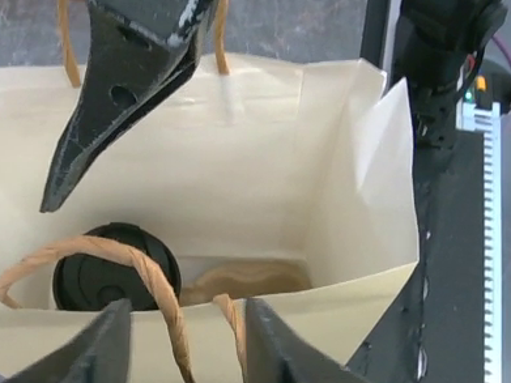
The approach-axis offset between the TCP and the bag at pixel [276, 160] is 160 mm.
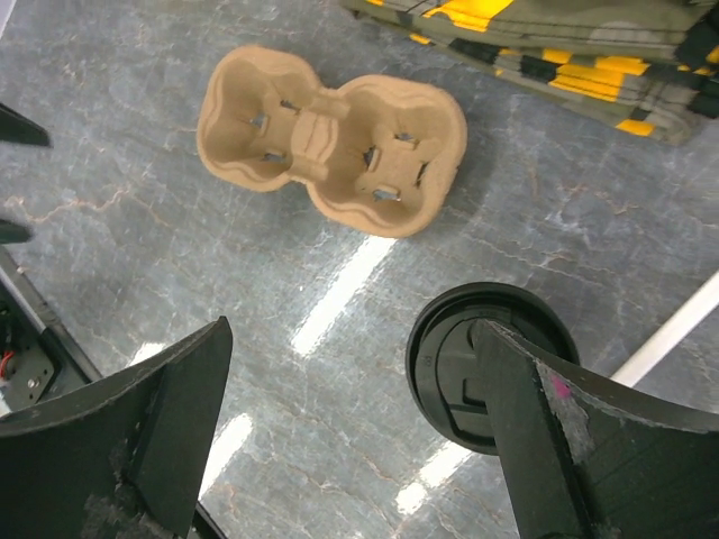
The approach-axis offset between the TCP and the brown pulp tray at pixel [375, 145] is 216 mm.
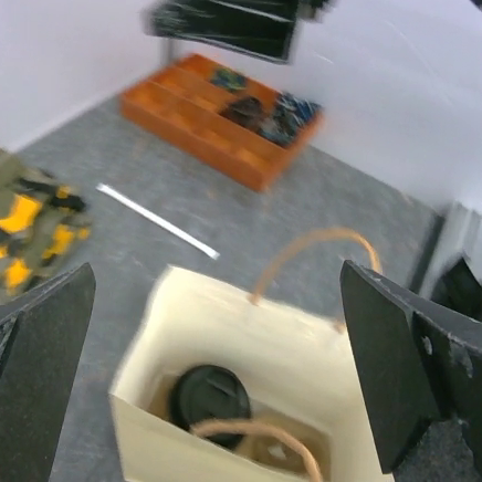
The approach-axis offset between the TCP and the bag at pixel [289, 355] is 80 mm.
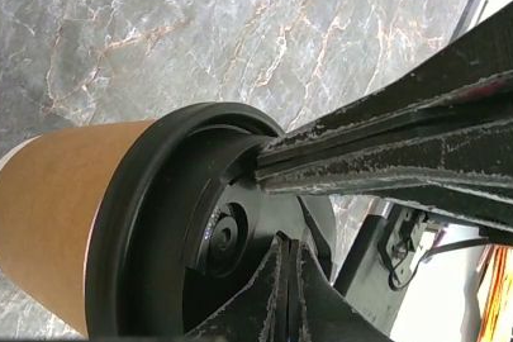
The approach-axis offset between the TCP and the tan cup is 6 mm.
